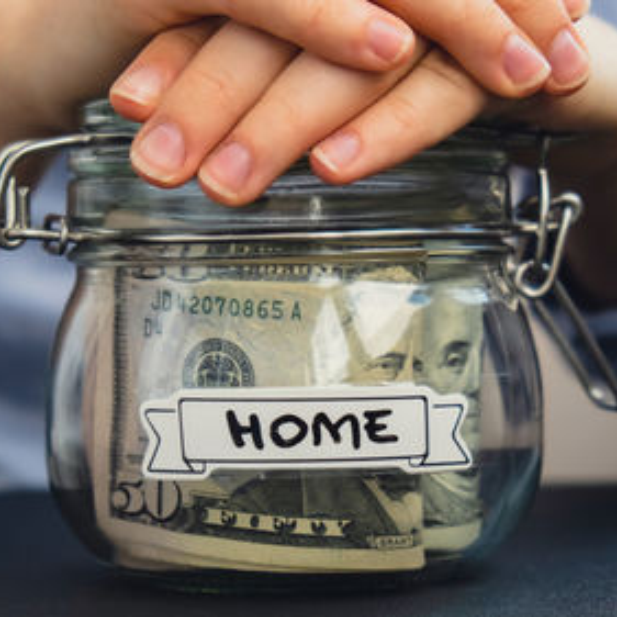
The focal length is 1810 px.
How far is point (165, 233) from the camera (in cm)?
39.5
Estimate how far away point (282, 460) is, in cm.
37.2
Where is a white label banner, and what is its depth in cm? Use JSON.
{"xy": [304, 431], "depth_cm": 37.1}
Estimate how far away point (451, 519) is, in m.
0.398
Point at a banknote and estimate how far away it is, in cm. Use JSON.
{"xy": [253, 359], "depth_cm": 37.9}
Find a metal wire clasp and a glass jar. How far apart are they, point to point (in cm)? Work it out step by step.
Metal wire clasp: pixel (547, 282), depth ≈ 42.2 cm
Glass jar: pixel (293, 363), depth ≈ 38.0 cm
Difference in the image plane ≈ 6.1 cm
Depth difference = 42.2 - 38.0 = 4.2 cm
Total distance = sqrt(difference in the image plane^2 + depth difference^2) = sqrt(6.1^2 + 4.2^2) = 7.4 cm
